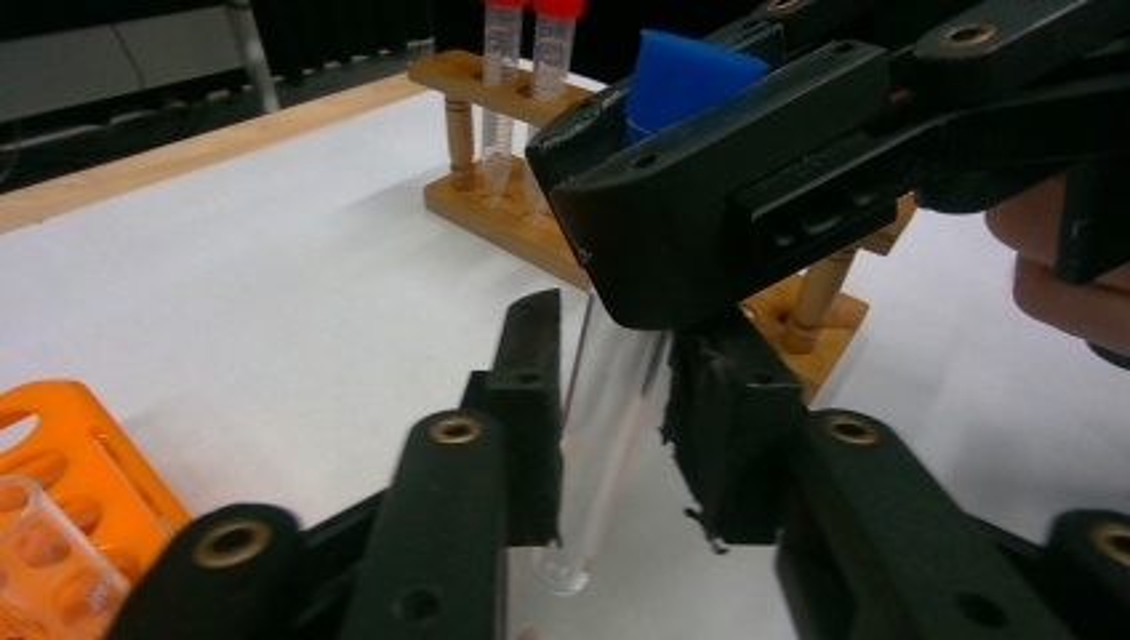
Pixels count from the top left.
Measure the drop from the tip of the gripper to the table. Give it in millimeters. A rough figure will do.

105 millimeters.

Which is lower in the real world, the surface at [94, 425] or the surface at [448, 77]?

The surface at [94, 425].

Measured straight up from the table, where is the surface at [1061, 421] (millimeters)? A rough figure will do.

0 millimeters.

